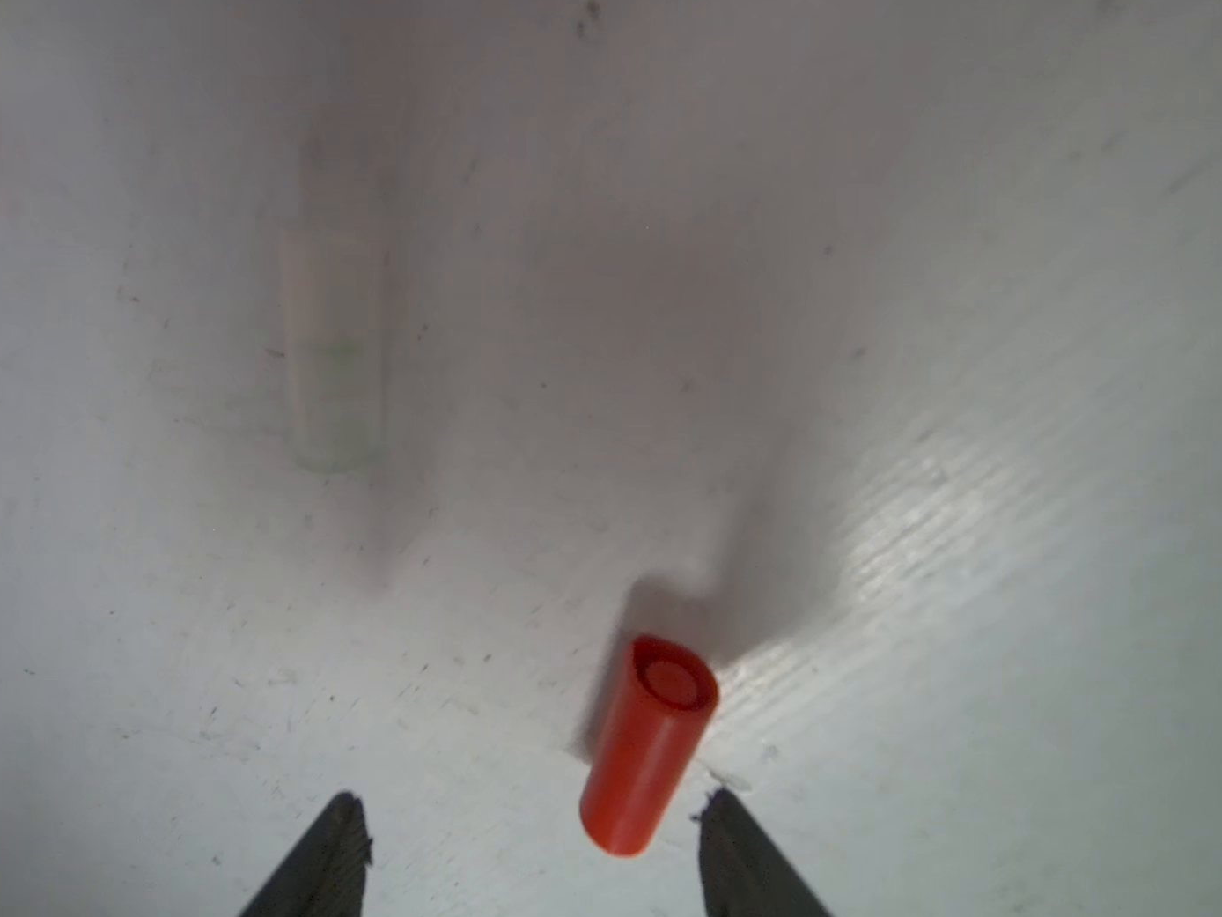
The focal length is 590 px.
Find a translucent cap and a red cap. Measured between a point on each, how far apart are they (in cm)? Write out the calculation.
Translucent cap: pixel (333, 346), depth ~ 10.4 cm
Red cap: pixel (642, 750), depth ~ 10.4 cm
Difference across the image ~ 8.5 cm
Depth difference = 10.4 - 10.4 = 0.0 cm
Straight-line distance = sqrt(difference across the image**2 + depth difference**2) = sqrt(8.5**2 + 0.0**2) = 8.5 cm
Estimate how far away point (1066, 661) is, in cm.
9.0
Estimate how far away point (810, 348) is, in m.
0.084
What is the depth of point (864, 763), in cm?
10.7
